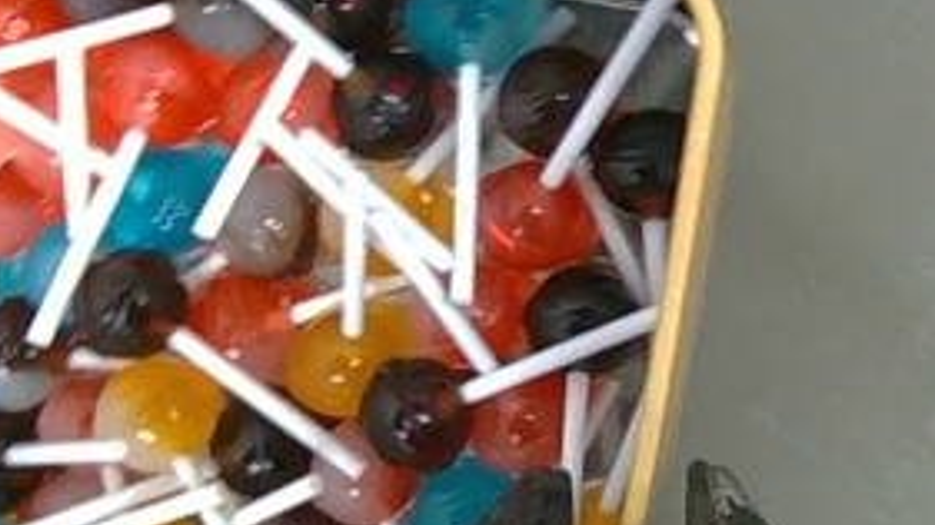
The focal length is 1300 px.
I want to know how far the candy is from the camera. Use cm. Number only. 14.9
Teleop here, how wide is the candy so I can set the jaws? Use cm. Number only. 1.3
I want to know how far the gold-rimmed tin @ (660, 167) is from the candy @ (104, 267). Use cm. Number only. 6.5
